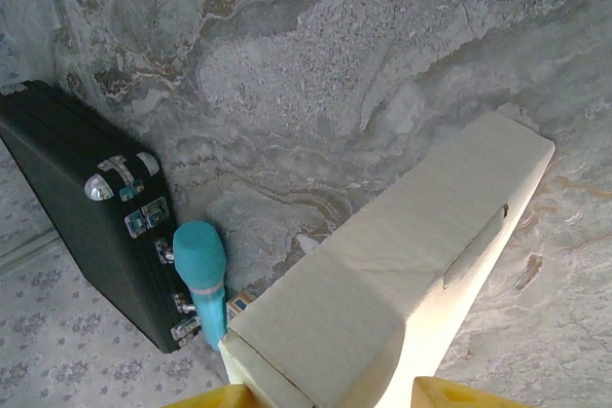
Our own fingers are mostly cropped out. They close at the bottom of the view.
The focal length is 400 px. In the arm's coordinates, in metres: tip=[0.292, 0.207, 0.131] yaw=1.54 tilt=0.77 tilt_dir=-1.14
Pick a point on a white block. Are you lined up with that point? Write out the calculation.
White block: at (330, 348)
Going straight down, the gripper lands at: (335, 399)
Offset right in the picture ≈ -0.003 m
Offset up in the picture ≈ 0.017 m
Picture right, in the arm's axes = (cos(yaw), sin(yaw)) = (cos(1.54), sin(1.54)) = (0.031, 1.000)
Picture up, in the arm's axes = (-sin(yaw), cos(yaw)) = (-1.000, 0.031)
Move = offset right × picture right + offset up × picture up = -0.003 × (0.031, 1.000) + 0.017 × (-1.000, 0.031) = (-0.017, -0.002) m
Goal = tip + move = (0.292, 0.207) + (-0.017, -0.002) = (0.275, 0.205) m
Distance to move = √((-0.017)² + (-0.002)²) = 0.017 m
Lined up (within 0.02 m)? 0.017 < 0.02, so yes
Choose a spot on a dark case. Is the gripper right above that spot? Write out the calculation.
Dark case: at (99, 185)
Going straight down, the gripper lands at: (335, 399)
Offset right in the picture ≈ -0.290 m
Offset up in the picture ≈ -0.092 m, after correcting for the viewing angle (in raw pixels, the point is above the landing spot)
Picture right, in the arm's axes = (cos(yaw), sin(yaw)) = (cos(1.54), sin(1.54)) = (0.031, 1.000)
Picture up, in the arm's axes = (-sin(yaw), cos(yaw)) = (-1.000, 0.031)
Move = offset right × picture right + offset up × picture up = -0.290 × (0.031, 1.000) + (-0.092) × (-1.000, 0.031) = (0.083, -0.293) m
Goal = tip + move = (0.292, 0.207) + (0.083, -0.293) = (0.375, -0.086) m
Distance to move = √(0.083² + (-0.293)²) = 0.305 m
Lined up (within 0.02 m)? 0.305 ≥ 0.02, so no
